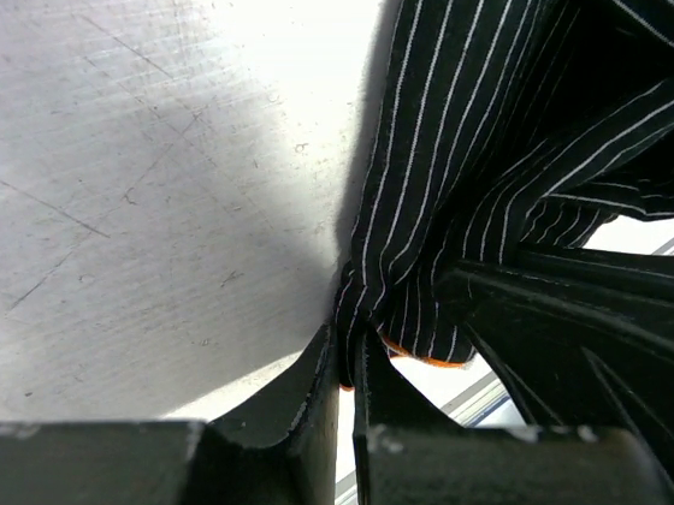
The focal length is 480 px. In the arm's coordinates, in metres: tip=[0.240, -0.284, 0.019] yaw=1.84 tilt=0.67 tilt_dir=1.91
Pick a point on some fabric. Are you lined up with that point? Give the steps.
Fabric: pixel (551, 110)
Where the gripper would land if it went straight down: (341, 321)
Offset right in the picture ~ 0.052 m
Offset up in the picture ~ 0.064 m
Picture right, in the arm's axes = (cos(yaw), sin(yaw)) = (cos(1.84), sin(1.84)) = (-0.266, 0.964)
Picture up, in the arm's axes = (-sin(yaw), cos(yaw)) = (-0.964, -0.266)
Move = offset right * picture right + offset up * picture up = 0.052 * (-0.266, 0.964) + 0.064 * (-0.964, -0.266) = (-0.076, 0.033) m
New position = tip + move = (0.240, -0.284) + (-0.076, 0.033) = (0.164, -0.251) m
Distance to move = sqrt((-0.076)**2 + 0.033**2) = 0.083 m
Lined up (within 0.02 m)? 0.083 >= 0.02, so no
